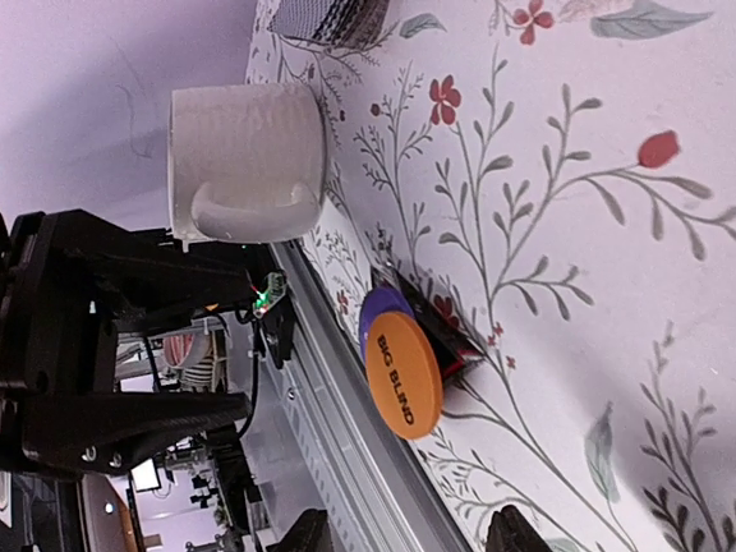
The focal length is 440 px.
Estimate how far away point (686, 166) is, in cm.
7.5
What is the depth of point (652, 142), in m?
0.081
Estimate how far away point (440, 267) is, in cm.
15.8
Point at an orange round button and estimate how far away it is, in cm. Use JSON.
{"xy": [403, 367], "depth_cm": 15.4}
